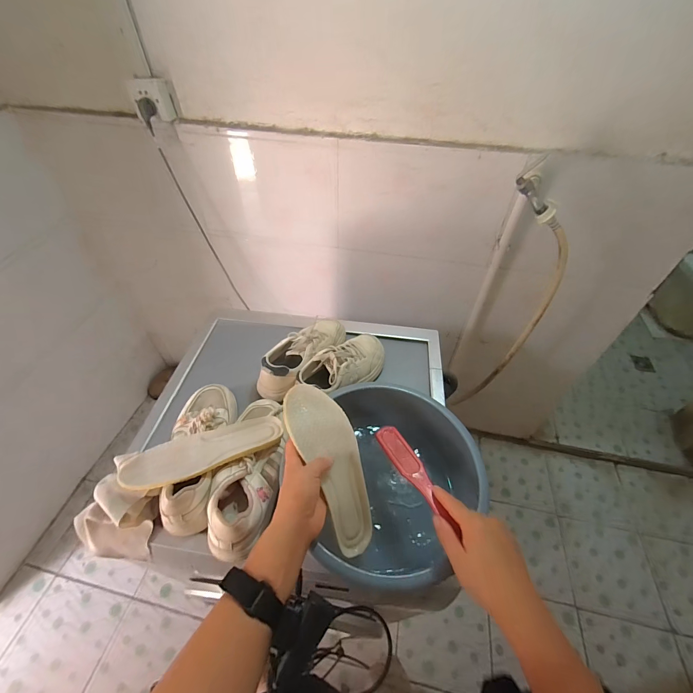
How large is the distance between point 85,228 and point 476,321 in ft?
4.676

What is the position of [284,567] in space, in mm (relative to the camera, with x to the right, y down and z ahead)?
(-66, 233, 343)

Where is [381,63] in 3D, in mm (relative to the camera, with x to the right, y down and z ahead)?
(74, -605, 694)

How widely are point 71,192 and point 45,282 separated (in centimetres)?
33.2

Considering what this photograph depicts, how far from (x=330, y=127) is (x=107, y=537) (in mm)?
940

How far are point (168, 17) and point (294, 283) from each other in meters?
0.704

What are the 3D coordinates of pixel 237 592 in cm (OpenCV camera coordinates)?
(-10.8, 24.4, 32.2)

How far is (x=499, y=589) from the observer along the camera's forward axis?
0.319 metres

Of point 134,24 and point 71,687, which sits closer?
point 134,24

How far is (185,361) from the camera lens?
0.740m

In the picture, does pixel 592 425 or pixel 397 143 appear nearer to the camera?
pixel 397 143

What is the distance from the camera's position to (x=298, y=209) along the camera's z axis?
3.234 feet

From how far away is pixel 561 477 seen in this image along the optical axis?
1470 mm

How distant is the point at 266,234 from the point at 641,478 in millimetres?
1922

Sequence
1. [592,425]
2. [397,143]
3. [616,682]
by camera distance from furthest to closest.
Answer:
1. [592,425]
2. [616,682]
3. [397,143]

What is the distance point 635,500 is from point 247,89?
6.830ft

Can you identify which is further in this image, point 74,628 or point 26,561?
point 26,561

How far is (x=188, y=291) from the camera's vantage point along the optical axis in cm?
149.7

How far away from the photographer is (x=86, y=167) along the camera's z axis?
1102 mm

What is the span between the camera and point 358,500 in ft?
1.511

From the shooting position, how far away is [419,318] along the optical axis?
1164 millimetres

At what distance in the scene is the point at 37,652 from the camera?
3.238ft

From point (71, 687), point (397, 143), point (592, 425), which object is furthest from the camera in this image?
point (592, 425)
